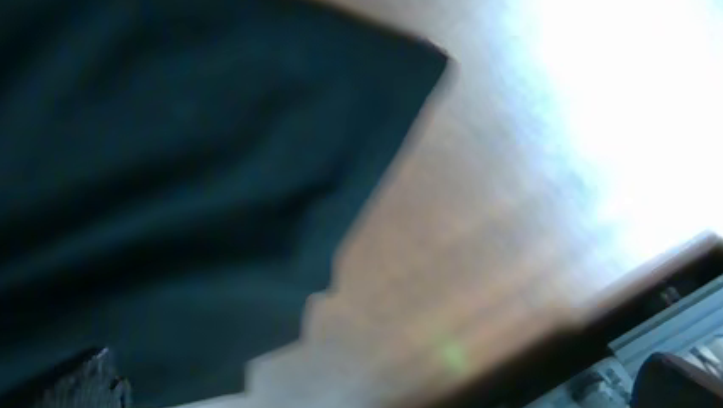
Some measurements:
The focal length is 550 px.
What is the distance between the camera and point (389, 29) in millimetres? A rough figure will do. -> 229
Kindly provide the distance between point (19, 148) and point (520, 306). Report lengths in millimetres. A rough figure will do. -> 283
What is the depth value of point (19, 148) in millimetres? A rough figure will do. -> 224
